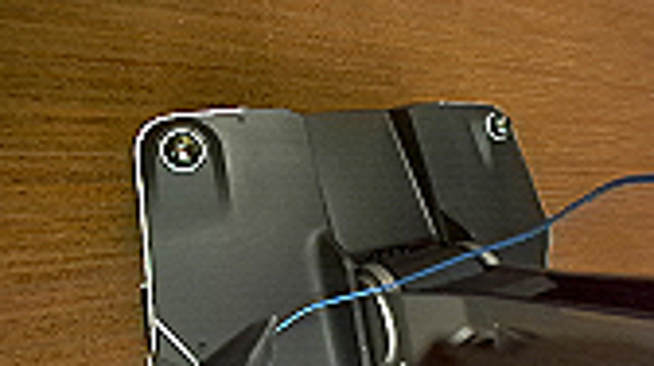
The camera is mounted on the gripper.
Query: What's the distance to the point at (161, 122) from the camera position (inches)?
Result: 17.3 inches.
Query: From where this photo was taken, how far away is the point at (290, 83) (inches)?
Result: 25.8 inches.
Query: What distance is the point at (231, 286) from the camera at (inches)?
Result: 16.4 inches.
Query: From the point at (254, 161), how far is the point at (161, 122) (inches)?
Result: 4.9 inches.
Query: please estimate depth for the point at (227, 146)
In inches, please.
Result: 18.2 inches.
